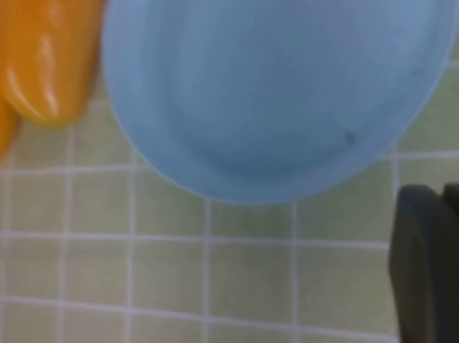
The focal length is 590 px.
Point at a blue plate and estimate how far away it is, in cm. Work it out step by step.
Pixel: (282, 14)
Edge pixels: (103, 39), (453, 39)
Apparent size = 453 − 103 = 350 px
Real size ≈ 18.8 cm
Distance from the camera = focal length × real size ÷ apparent size = 590 × 18.8 ÷ 350 = 31.7 cm
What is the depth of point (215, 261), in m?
0.319
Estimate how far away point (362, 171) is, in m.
0.286
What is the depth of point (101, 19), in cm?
35.5
